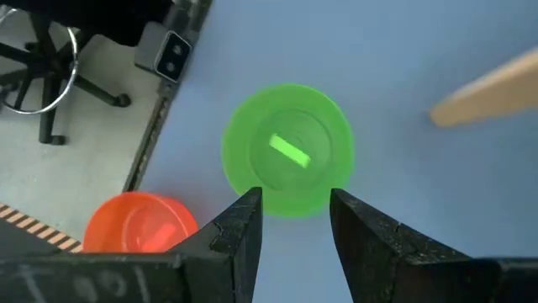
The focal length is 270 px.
Operator: Am I right that the green bowl is wider than 20 cm? Yes or no?
Robot: No
Operator: Measure the straight-line distance from the green bowl near (288, 190) to the office chair near (50, 76). (in centimeters) Digits only.
Robot: 133.2
Operator: Need the closer of the office chair and the green bowl to the camera.
Robot: green bowl
